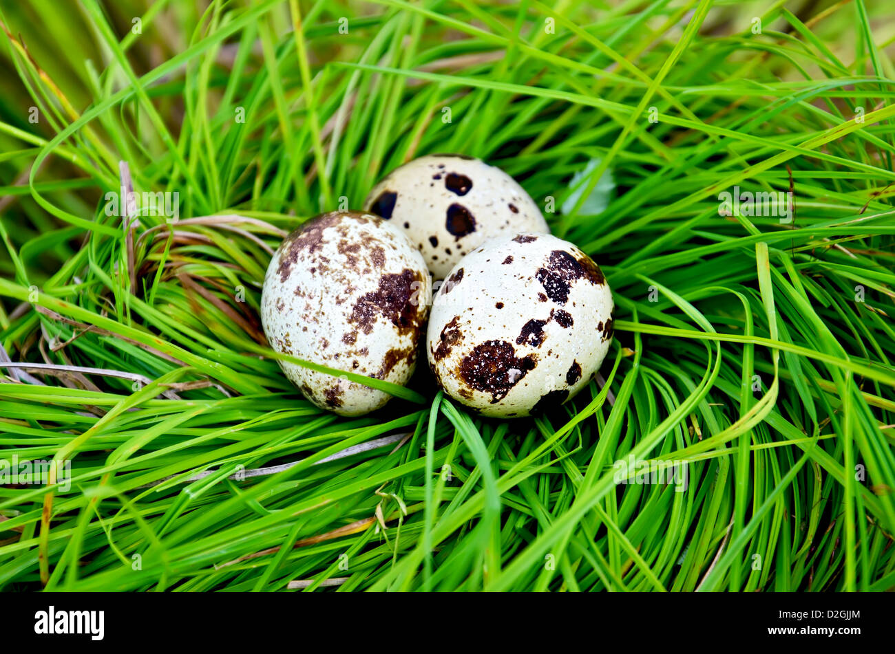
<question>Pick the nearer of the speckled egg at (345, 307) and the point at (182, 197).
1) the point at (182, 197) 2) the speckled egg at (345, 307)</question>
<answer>2)</answer>
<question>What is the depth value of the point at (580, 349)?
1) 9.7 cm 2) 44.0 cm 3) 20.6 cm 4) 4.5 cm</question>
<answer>1)</answer>
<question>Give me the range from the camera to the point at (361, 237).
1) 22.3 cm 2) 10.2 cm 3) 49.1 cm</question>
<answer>2)</answer>
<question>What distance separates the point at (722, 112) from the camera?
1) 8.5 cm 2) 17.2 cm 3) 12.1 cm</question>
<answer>3)</answer>
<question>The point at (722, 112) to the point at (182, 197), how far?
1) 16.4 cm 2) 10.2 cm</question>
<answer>2)</answer>
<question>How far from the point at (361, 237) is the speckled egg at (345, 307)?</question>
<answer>1.2 cm</answer>
